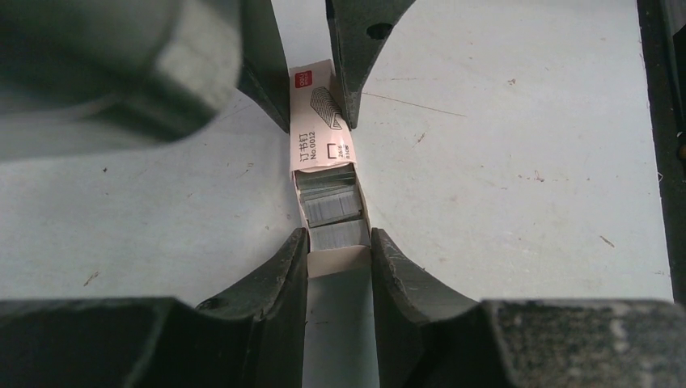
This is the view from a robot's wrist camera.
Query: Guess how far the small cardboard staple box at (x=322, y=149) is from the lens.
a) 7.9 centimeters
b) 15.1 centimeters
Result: b)
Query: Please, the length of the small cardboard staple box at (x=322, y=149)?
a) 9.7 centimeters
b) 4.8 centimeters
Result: a)
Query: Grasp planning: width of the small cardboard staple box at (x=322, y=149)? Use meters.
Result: 0.028 meters.
